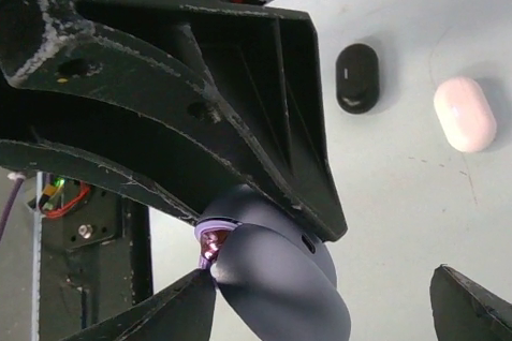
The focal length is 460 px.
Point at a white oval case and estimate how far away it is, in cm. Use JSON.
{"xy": [465, 114], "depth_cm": 36.5}
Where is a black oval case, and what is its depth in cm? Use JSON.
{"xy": [359, 76], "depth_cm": 40.5}
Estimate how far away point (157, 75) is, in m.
0.100
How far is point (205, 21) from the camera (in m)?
0.121
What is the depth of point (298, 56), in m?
0.157
